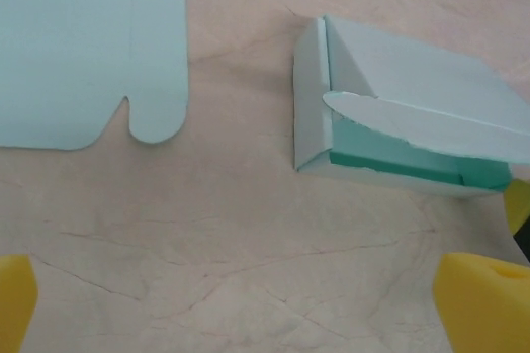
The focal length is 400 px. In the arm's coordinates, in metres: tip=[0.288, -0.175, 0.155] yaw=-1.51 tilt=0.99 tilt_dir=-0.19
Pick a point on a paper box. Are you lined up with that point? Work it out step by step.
Paper box: at (402, 111)
Spot straight below the gripper: (140, 310)
Gap right in the picture ≈ 0.112 m
Gap up in the picture ≈ 0.090 m
Picture right, in the arm's axes = (cos(yaw), sin(yaw)) = (cos(-1.51), sin(-1.51)) = (0.061, -0.998)
Picture up, in the arm's axes = (-sin(yaw), cos(yaw)) = (0.998, 0.061)
Move = gap right · picture right + gap up · picture up = 0.112 · (0.061, -0.998) + 0.090 · (0.998, 0.061) = (0.097, -0.106) m
Goal = tip + move = (0.288, -0.175) + (0.097, -0.106) = (0.385, -0.281) m
Length of the move = √(0.097² + (-0.106)²) = 0.144 m
Lined up (within 0.02 m)? 0.144 ≥ 0.02, so no
